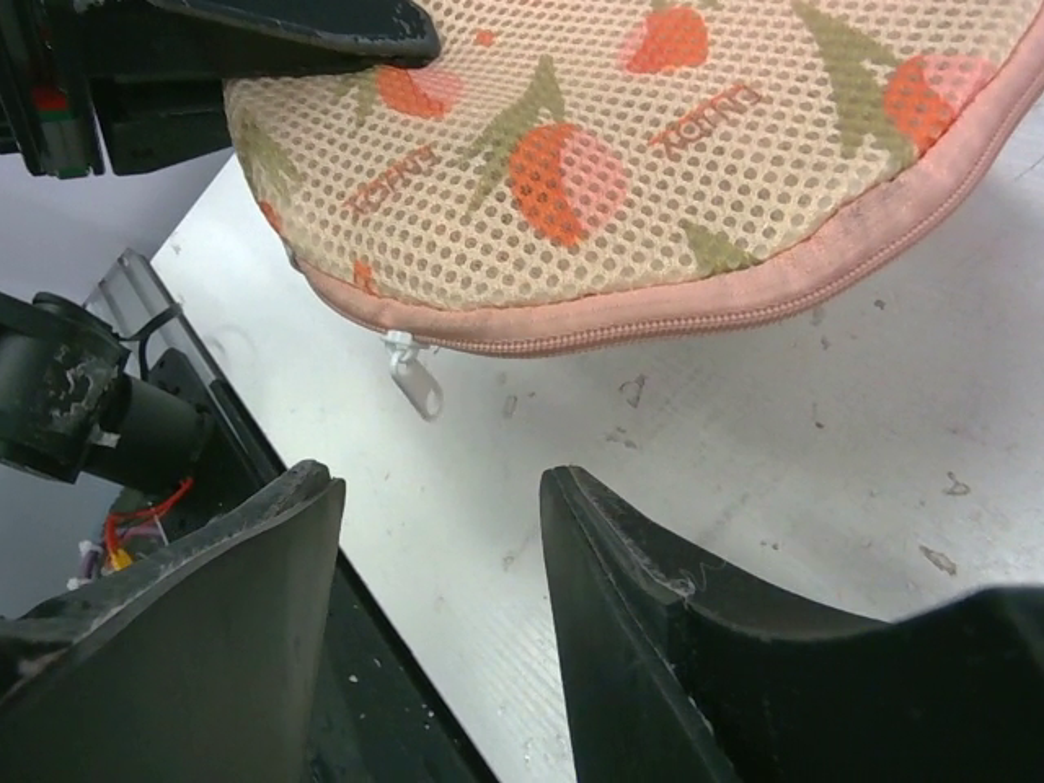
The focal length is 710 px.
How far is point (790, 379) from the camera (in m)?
0.26
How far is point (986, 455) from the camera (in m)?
0.21
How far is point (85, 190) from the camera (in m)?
0.63
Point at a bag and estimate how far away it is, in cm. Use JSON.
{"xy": [651, 167], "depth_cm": 12.4}
